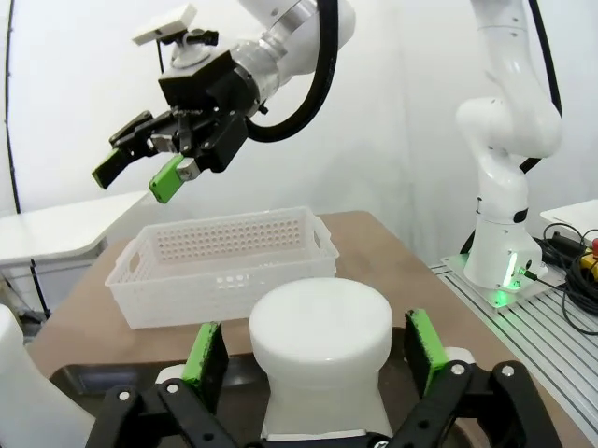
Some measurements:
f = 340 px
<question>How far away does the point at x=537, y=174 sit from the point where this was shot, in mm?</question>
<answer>1401</answer>
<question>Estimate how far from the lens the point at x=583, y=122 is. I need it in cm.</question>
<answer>134.2</answer>
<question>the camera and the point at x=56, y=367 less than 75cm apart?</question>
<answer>yes</answer>
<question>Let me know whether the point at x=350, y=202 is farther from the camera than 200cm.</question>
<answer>no</answer>
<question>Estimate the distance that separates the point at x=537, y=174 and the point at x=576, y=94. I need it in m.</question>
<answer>0.555</answer>
